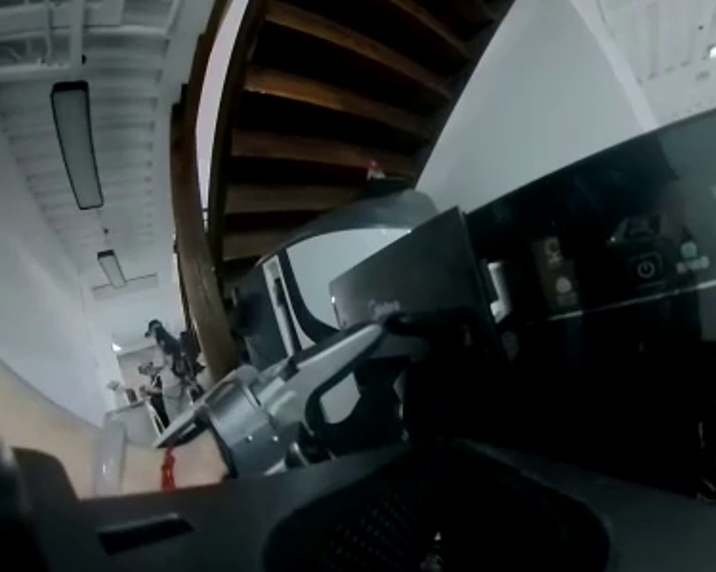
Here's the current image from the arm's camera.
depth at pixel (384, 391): 9.0 in
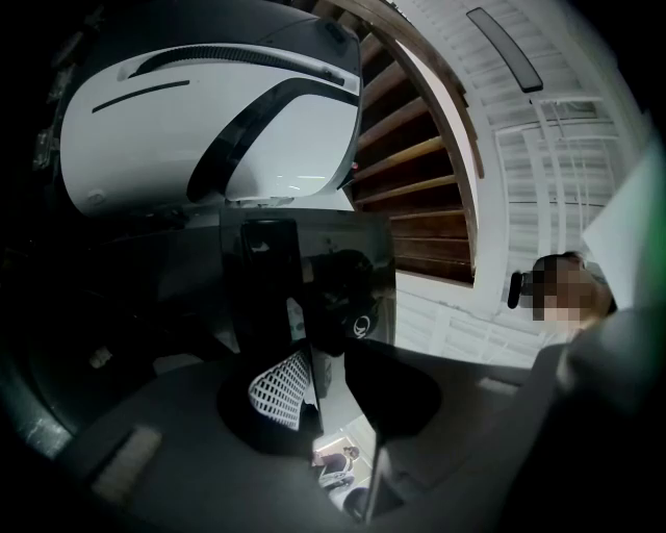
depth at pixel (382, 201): 64.6 in
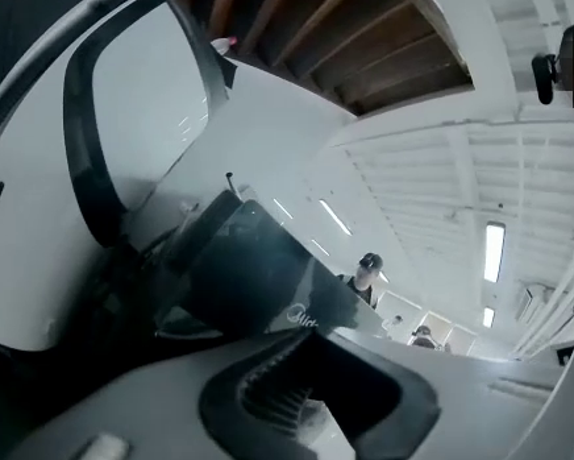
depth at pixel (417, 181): 83.9 in
